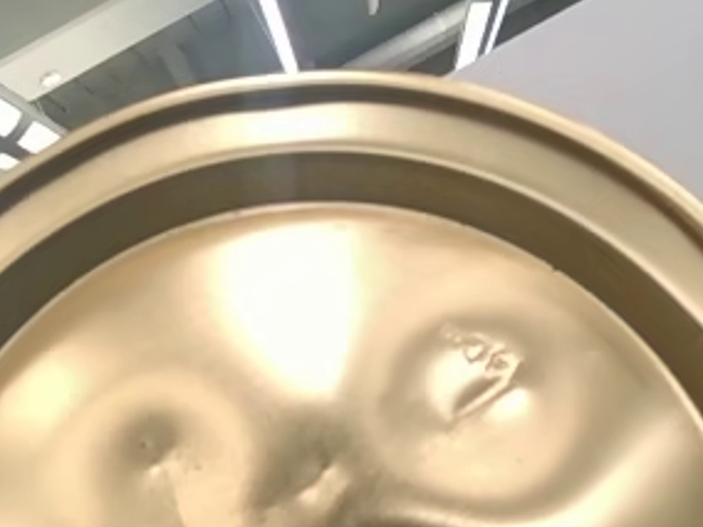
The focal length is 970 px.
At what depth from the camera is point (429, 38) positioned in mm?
4341

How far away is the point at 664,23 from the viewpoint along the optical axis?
54.1 cm

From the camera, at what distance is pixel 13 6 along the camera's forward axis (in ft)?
10.046

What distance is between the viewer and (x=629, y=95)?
1.733 ft
